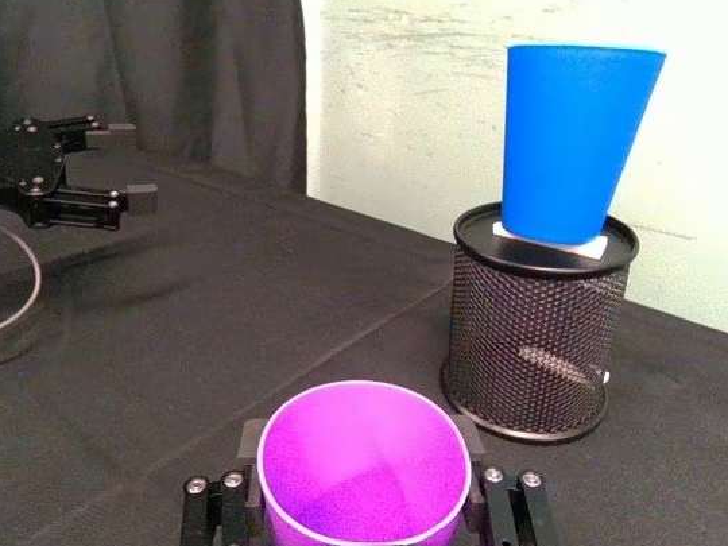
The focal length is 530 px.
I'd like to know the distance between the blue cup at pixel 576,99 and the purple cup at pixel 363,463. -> 0.162m
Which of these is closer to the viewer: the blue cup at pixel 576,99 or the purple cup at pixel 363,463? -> the purple cup
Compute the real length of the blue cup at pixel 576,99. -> 0.082m
